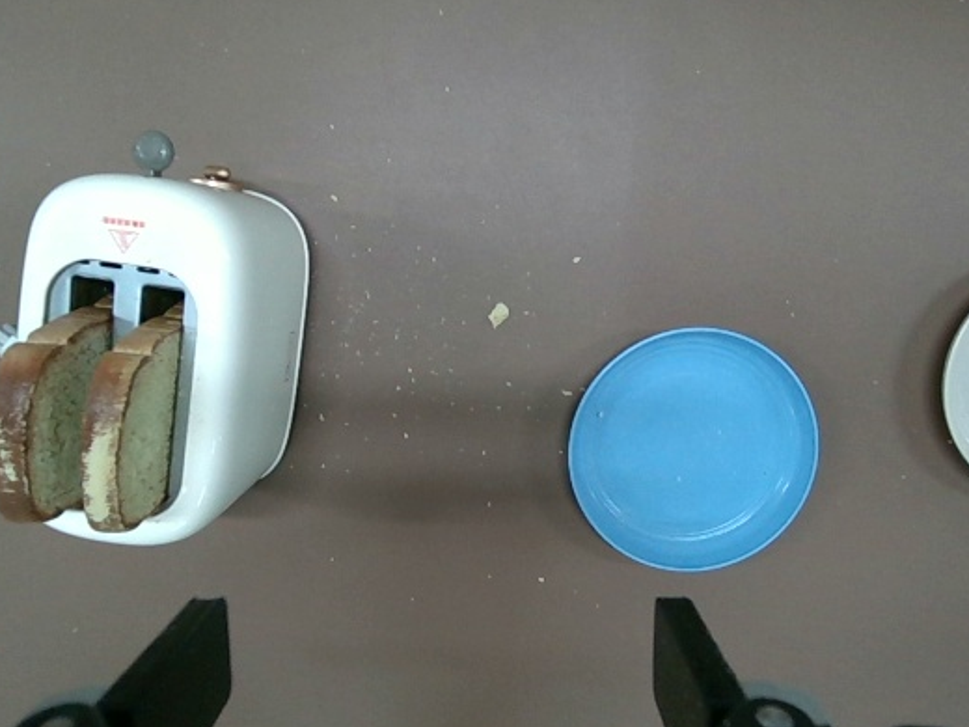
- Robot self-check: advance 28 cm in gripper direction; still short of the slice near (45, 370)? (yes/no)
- no
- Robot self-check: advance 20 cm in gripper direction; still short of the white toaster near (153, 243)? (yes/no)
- yes
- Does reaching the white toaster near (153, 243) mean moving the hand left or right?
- left
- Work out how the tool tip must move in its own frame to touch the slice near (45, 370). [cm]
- 21.3 cm to the left, then 3.0 cm up, then 20.0 cm forward
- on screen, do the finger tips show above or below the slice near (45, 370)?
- below
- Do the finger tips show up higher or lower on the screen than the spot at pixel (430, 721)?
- higher
